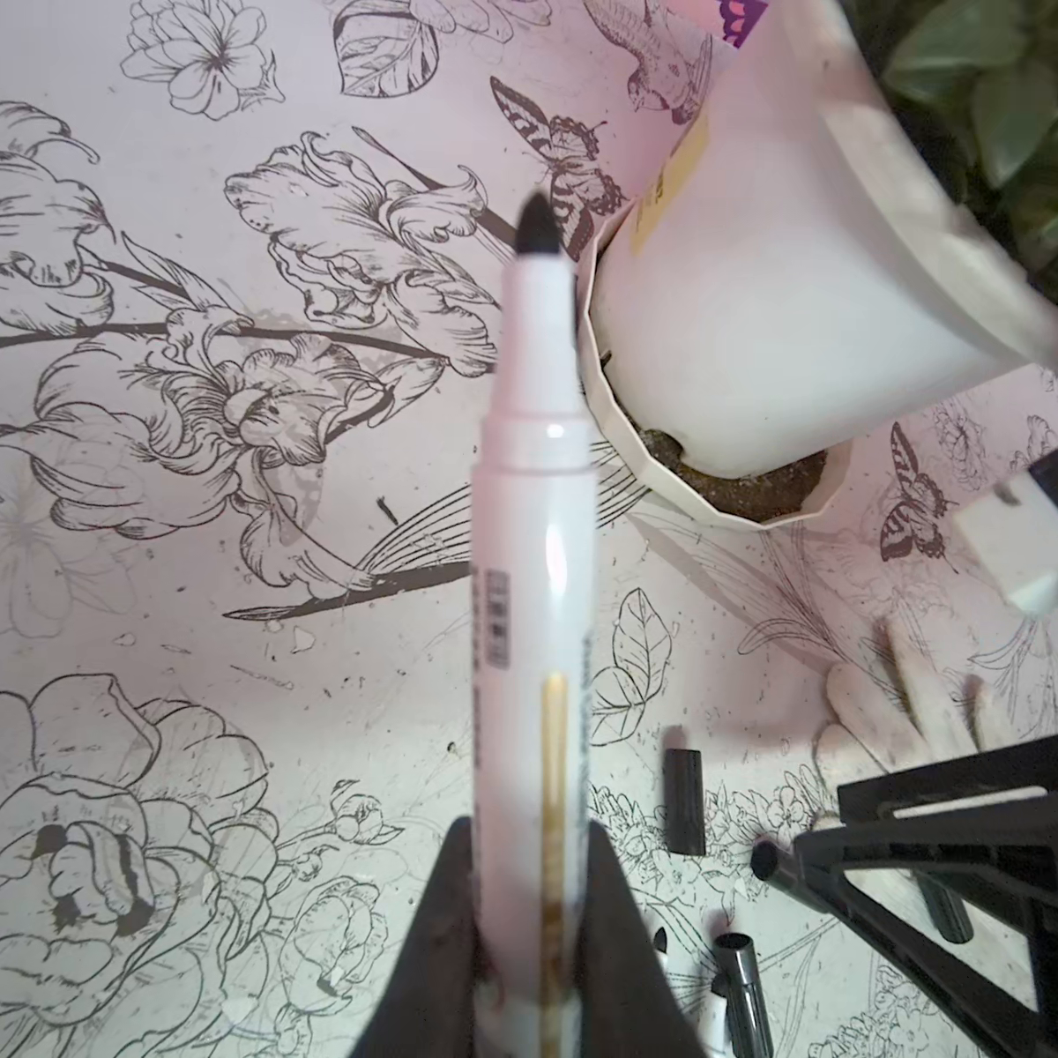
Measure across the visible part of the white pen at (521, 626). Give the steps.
Real span: about 1.2 cm
Edge pixels: (473, 625), (590, 628)
Span in the image = sqrt((590 - 473)^2 + (628 - 625)^2) = 117 px
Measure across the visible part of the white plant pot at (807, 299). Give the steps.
Real span: about 12.5 cm
Edge pixels: (677, 440), (943, 192)
Span in the image = sqrt((943 - 677)^2 + (440 - 192)^2) = 364 px
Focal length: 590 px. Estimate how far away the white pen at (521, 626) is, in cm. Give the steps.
Depth = focal length * real span / span in the image = 590 * 1.2 / 117 = 6.1 cm
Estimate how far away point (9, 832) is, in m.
0.15
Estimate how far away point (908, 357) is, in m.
0.18
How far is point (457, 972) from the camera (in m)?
0.06
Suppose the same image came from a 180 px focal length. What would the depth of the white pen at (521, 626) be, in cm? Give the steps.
Depth = focal length * real span / span in the image = 180 * 1.2 / 117 = 1.8 cm
